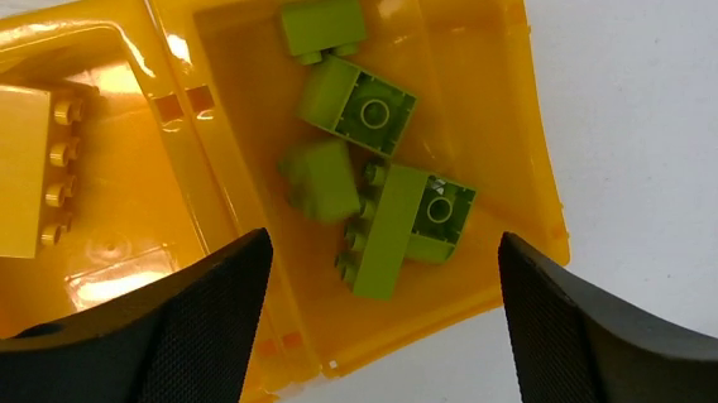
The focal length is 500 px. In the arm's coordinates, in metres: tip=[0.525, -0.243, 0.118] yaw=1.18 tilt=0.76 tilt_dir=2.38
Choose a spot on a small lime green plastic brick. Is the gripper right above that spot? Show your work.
Small lime green plastic brick: at (330, 24)
Going straight down, the gripper lands at: (338, 192)
Error right in the picture ≈ -0.003 m
Error up in the picture ≈ 0.069 m
Picture right, in the arm's axes = (cos(yaw), sin(yaw)) = (cos(1.18), sin(1.18)) = (0.381, 0.925)
Picture up, in the arm's axes = (-sin(yaw), cos(yaw)) = (-0.925, 0.381)
Move = error right × picture right + error up × picture up = -0.003 × (0.381, 0.925) + 0.069 × (-0.925, 0.381) = (-0.065, 0.024) m
New position = tip + move = (0.525, -0.243) + (-0.065, 0.024) = (0.460, -0.219) m
Distance to move = √((-0.065)² + 0.024²) = 0.069 m
Lined up (within 0.02 m)? 0.069 ≥ 0.02, so no
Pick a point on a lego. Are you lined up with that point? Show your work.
Lego: at (319, 173)
Going straight down, the gripper lands at: (338, 192)
Error right in the picture ≈ -0.008 m
Error up in the picture ≈ 0.009 m
Picture right, in the arm's axes = (cos(yaw), sin(yaw)) = (cos(1.18), sin(1.18)) = (0.381, 0.925)
Picture up, in the arm's axes = (-sin(yaw), cos(yaw)) = (-0.925, 0.381)
Move = error right × picture right + error up × picture up = -0.008 × (0.381, 0.925) + 0.009 × (-0.925, 0.381) = (-0.011, -0.004) m
New position = tip + move = (0.525, -0.243) + (-0.011, -0.004) = (0.514, -0.247) m
Distance to move = √((-0.011)² + (-0.004)²) = 0.012 m
Lined up (within 0.02 m)? 0.012 < 0.02, so yes
